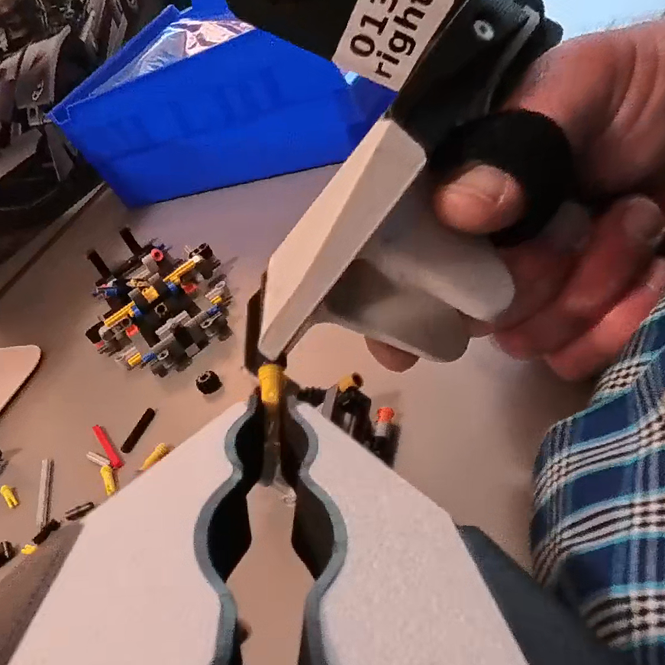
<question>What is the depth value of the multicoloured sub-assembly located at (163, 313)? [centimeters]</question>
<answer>About 40.9 cm.</answer>
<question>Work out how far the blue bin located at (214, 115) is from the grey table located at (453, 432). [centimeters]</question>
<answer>About 35.2 cm.</answer>
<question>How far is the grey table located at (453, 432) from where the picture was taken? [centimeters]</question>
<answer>About 25.3 cm.</answer>
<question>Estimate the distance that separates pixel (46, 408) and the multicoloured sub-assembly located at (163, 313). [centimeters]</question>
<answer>About 10.5 cm.</answer>
